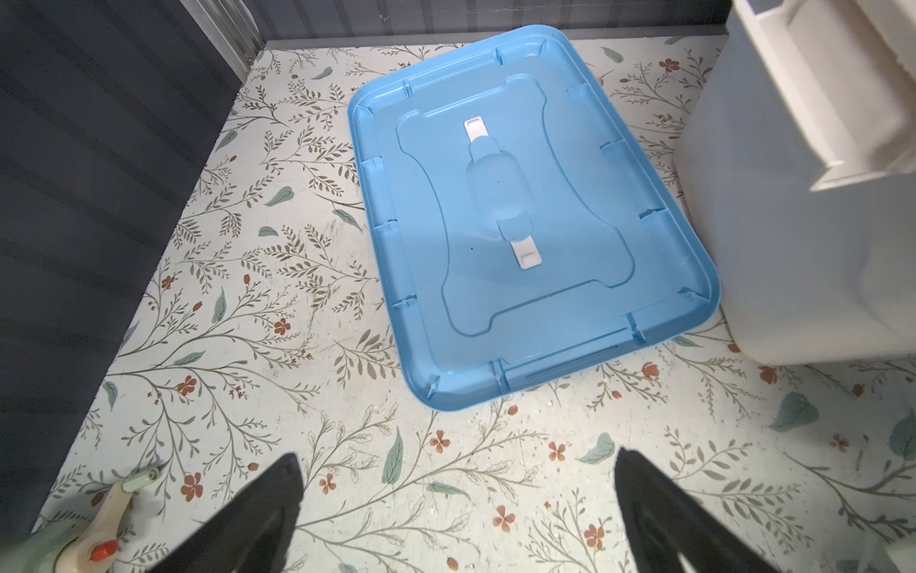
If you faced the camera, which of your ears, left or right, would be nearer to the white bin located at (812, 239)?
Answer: left
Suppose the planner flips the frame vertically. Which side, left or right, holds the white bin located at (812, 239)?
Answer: right
